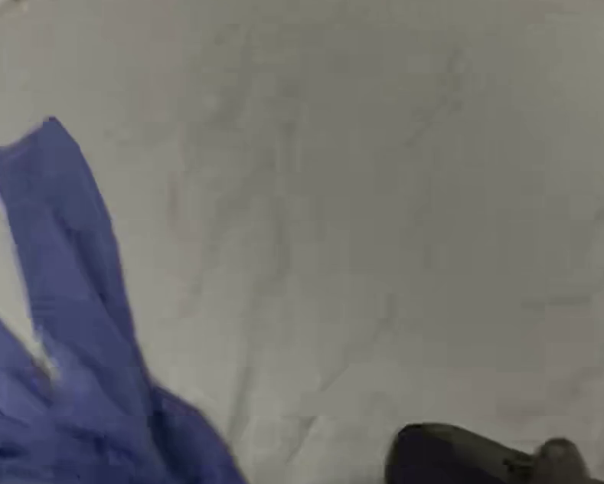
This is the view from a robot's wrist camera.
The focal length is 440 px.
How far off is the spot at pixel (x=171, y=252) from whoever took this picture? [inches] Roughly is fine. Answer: 13 inches.
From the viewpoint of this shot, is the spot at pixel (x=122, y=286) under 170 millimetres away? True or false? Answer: False.
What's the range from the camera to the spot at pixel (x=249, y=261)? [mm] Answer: 310 millimetres.
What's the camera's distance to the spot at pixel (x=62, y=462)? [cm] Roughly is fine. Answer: 22 centimetres.
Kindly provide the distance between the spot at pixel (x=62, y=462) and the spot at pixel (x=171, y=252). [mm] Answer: 172 millimetres.
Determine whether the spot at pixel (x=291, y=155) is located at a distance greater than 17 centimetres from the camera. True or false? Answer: True.
